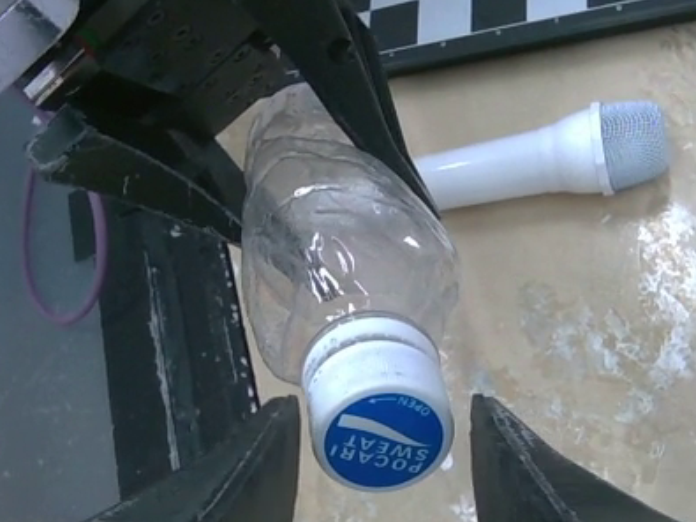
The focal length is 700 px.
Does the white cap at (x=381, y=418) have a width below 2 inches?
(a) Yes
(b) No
(a)
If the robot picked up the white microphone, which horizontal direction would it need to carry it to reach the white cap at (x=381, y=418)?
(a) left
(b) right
(a)
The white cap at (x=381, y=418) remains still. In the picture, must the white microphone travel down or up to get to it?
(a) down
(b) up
(a)
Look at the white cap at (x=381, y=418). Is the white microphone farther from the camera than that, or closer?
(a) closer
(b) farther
(b)
